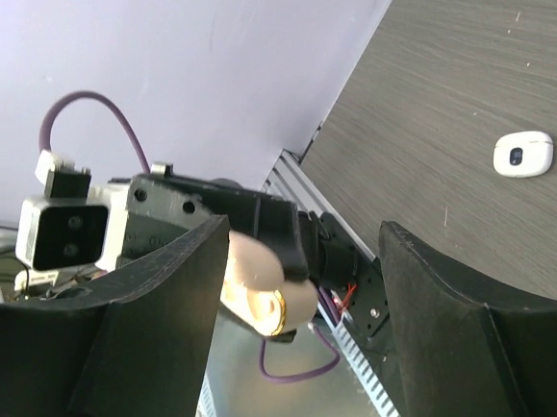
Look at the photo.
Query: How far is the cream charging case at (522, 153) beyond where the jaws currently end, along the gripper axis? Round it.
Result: 17 cm ahead.
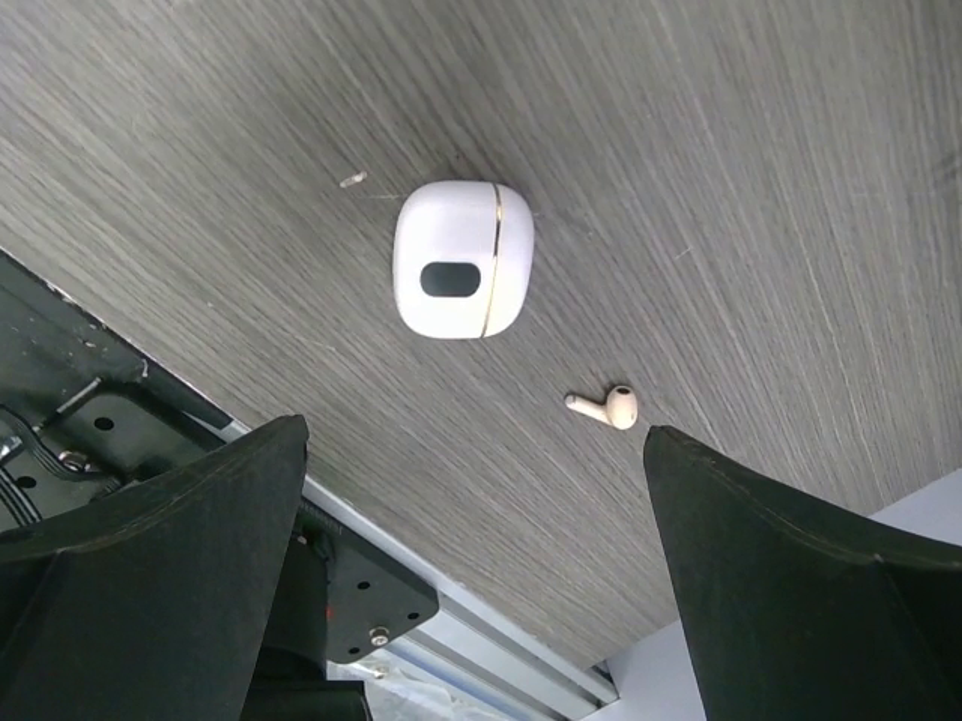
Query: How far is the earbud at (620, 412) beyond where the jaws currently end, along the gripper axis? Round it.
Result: 6 cm ahead.
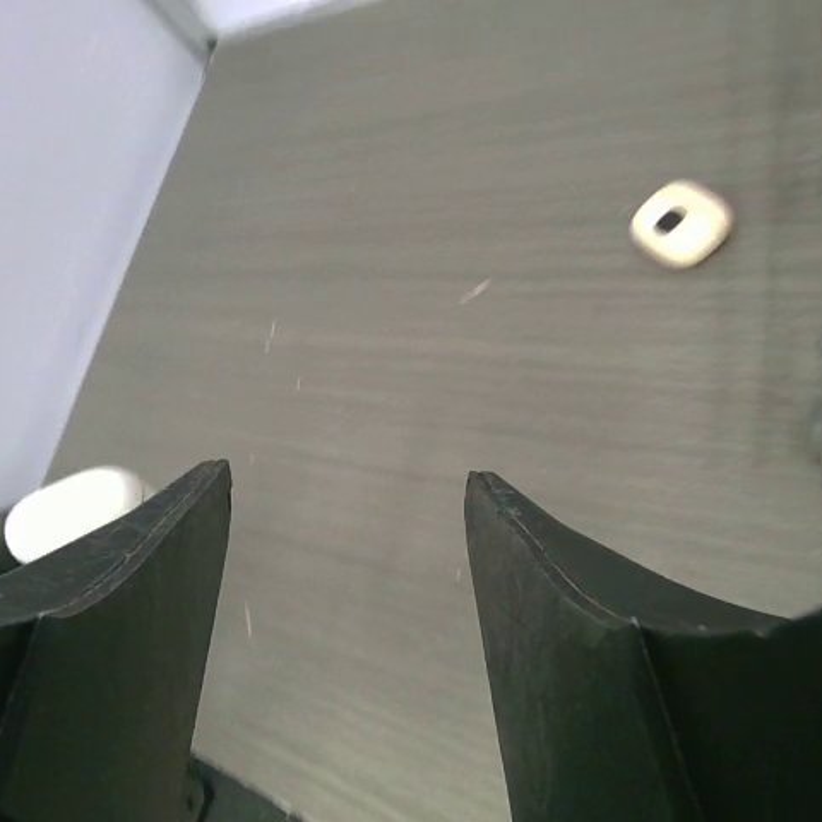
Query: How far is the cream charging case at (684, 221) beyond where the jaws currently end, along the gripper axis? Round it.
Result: 26 cm ahead.
